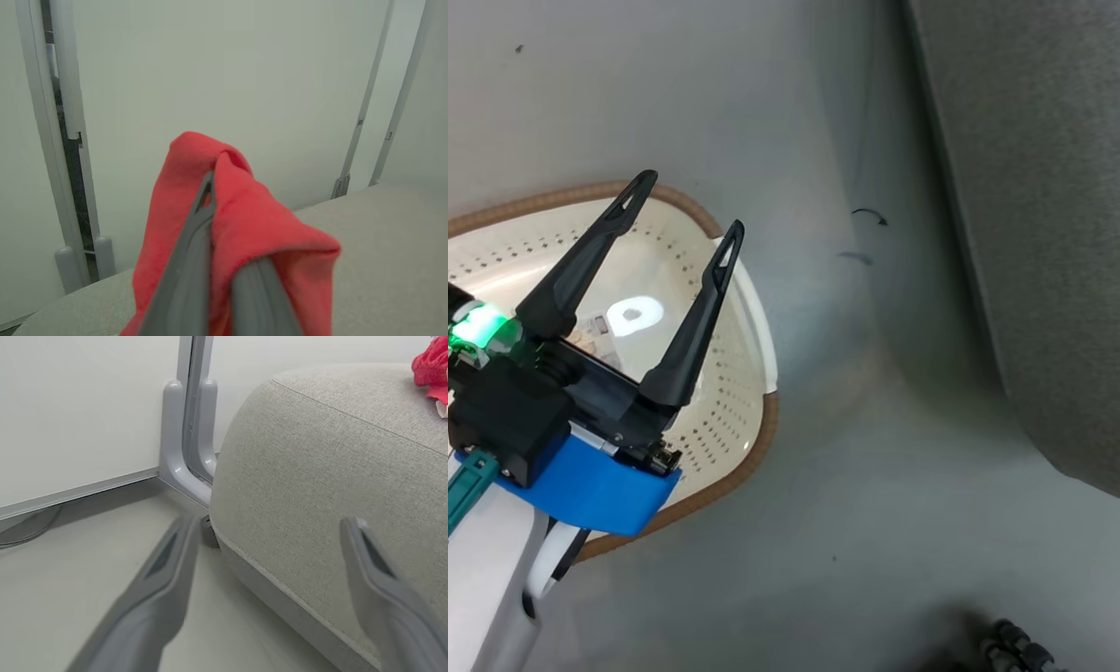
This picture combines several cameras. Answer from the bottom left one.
[request] In the actual world, the surface at [334, 394] is how far from the grey partition post @ [191, 427]?
[reply] 40.7 cm
[request] distance from the surface at [114, 518] to the surface at [186, 489]?
[reply] 13.6 cm
[request] Judging by depth only, is the surface at [334, 394] nearer to the viewer than the grey partition post @ [191, 427]? (Y/N)
[reply] Y
[request] How much farther from the camera is the surface at [187, 380] than the surface at [324, 403]?
[reply] 31.8 cm
[request] Give the depth of the surface at [114, 518] relative to the camera.
[reply] 71.0 cm
[request] How far into the scene is the surface at [186, 489], counting from the camera?
[reply] 71.1 cm
[request] Give me the range from the camera to the surface at [152, 500].
[reply] 77.0 cm
[request] depth from camera for the surface at [438, 387]
[reply] 34.1 cm
